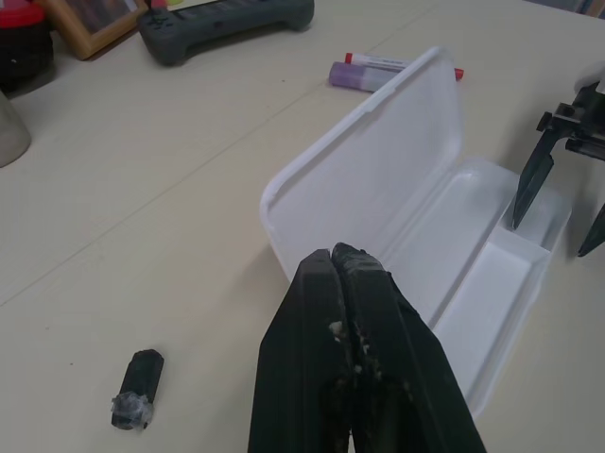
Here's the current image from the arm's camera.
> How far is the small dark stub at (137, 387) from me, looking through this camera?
I'd say 19.2 centimetres.
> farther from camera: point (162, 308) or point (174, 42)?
The more distant is point (174, 42).
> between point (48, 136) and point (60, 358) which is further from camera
It's point (48, 136).
